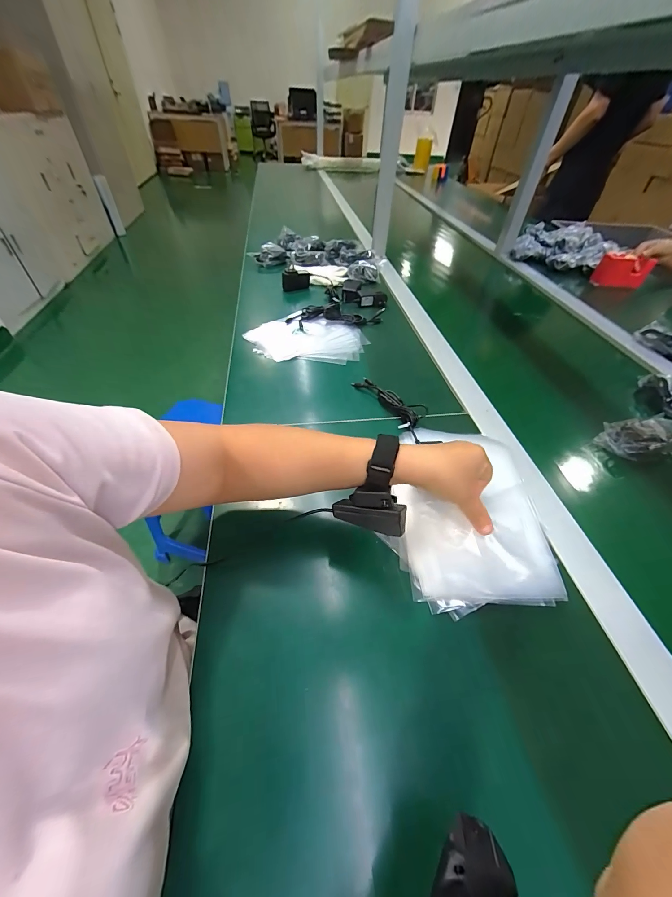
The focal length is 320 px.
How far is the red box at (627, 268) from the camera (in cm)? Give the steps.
Edge pixels: (589, 282), (656, 260)
Real size ≈ 20.8 cm
Size in the image = √((656 − 589)² + (282 − 260)²) = 71 px
Distance = focal length × real size ÷ size in the image = 320 × 20.8 ÷ 71 = 93.7 cm
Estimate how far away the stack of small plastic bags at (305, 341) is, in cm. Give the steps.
Edge pixels: (243, 338), (368, 341)
Real size ≈ 26.3 cm
Size in the image = √((368 − 243)² + (341 − 338)²) = 125 px
Distance = focal length × real size ÷ size in the image = 320 × 26.3 ÷ 125 = 67.3 cm
